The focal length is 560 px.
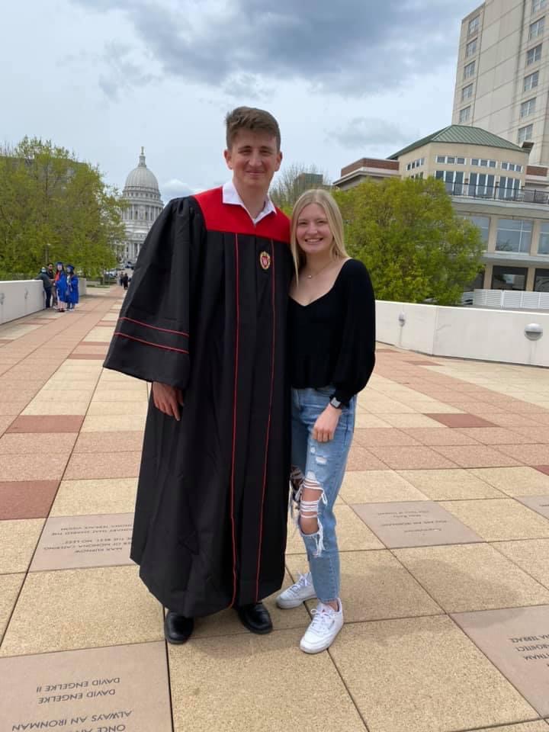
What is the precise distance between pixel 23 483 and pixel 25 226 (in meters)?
30.3

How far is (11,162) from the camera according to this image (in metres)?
31.2

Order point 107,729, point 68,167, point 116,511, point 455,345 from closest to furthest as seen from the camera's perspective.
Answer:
point 107,729 < point 116,511 < point 455,345 < point 68,167

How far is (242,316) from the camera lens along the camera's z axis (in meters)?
2.30

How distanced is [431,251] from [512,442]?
2114 centimetres

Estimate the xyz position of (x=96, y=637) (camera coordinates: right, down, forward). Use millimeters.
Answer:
(-788, 1203, 2465)

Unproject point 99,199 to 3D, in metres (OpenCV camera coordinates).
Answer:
(-11.20, -10.66, 35.66)

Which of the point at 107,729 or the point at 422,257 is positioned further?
the point at 422,257

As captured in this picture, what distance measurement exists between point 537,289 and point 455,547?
54.7 m

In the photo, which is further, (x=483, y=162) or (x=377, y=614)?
(x=483, y=162)

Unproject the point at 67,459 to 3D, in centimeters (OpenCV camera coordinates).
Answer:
(-178, 80, 480)

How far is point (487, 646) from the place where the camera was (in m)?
2.53

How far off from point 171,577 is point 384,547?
1.57m

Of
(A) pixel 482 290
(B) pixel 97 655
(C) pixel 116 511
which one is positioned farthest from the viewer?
(A) pixel 482 290

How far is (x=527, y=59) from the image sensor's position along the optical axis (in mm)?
61688

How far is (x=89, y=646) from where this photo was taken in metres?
2.40

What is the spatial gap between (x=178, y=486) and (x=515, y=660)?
1656mm

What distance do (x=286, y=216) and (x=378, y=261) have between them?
77.9ft

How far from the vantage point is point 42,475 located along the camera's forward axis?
4.37 m

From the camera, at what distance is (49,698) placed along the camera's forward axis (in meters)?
2.09

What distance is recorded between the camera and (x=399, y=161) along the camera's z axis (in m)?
60.7

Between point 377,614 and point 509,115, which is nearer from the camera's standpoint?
point 377,614

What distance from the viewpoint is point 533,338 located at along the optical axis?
11258mm
